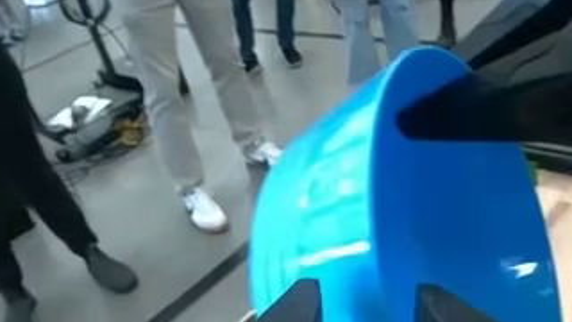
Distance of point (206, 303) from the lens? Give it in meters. It's roughly 1.906 meters from the lens.
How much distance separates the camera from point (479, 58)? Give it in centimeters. 18.2 centimeters, roughly.
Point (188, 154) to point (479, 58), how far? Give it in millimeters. 2069 millimeters or so.
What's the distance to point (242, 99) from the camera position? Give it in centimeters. Close to 240.9 centimeters.
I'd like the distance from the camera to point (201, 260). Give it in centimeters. It's roughly 211.4 centimeters from the lens.
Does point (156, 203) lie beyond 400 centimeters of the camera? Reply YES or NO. NO
